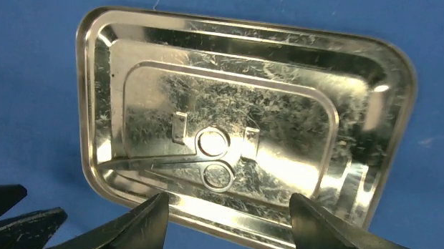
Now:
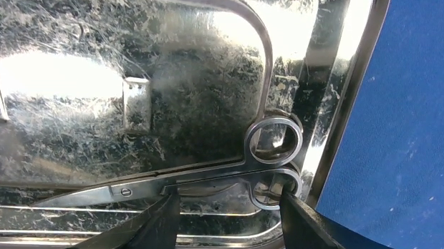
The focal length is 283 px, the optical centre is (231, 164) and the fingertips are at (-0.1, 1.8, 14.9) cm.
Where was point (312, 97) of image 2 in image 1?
[364, 152]
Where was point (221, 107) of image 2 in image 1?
[300, 151]
